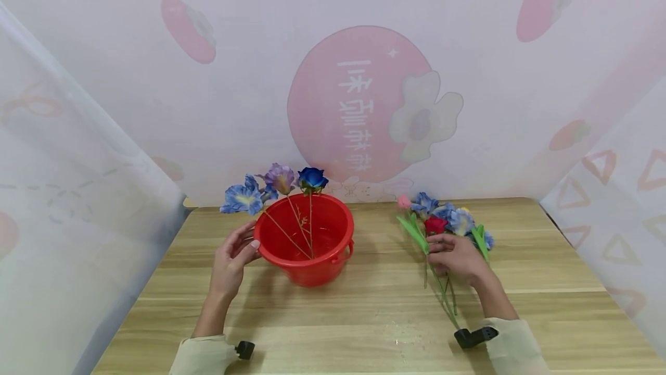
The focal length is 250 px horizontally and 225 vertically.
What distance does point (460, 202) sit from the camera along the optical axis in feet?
2.346

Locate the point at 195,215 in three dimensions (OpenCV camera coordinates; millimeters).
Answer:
(-433, 87, 730)

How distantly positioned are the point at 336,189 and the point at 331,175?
60mm

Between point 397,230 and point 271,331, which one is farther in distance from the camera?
point 397,230

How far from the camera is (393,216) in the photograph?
704 millimetres

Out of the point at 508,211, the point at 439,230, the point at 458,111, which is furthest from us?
the point at 508,211

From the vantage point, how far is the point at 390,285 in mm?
557

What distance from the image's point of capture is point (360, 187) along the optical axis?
68.3 cm

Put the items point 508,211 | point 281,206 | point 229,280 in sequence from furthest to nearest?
point 508,211 > point 281,206 > point 229,280

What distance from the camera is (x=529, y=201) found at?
711mm

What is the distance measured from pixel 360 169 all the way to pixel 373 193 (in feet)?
0.374

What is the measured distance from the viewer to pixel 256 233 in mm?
486

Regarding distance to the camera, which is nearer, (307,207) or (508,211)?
(307,207)

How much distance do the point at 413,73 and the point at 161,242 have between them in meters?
0.809

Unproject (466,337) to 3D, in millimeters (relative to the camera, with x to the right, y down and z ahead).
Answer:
(205, 279, 424)

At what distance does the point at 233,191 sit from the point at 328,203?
196mm

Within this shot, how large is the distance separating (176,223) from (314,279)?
523 mm

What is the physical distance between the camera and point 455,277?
55.9 cm

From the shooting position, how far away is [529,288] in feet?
1.727

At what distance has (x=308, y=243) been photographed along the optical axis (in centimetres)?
55.2

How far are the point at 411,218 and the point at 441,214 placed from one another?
10.6 cm

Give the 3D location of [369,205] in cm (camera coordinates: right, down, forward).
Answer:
(7.1, 5.7, 74.1)

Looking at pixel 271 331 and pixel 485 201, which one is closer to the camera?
pixel 271 331
